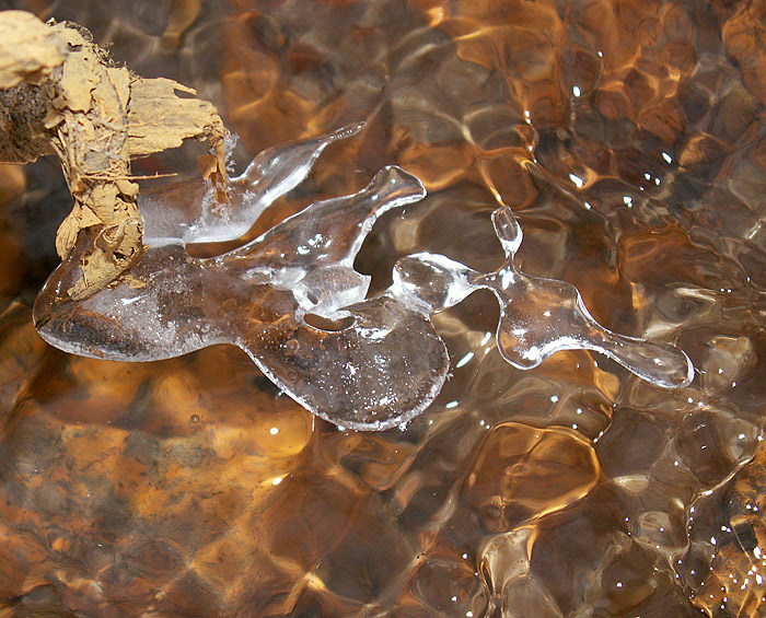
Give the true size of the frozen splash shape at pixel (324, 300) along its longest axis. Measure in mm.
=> 200
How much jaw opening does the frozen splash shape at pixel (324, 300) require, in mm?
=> 88
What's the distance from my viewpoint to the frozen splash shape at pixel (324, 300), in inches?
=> 14.4
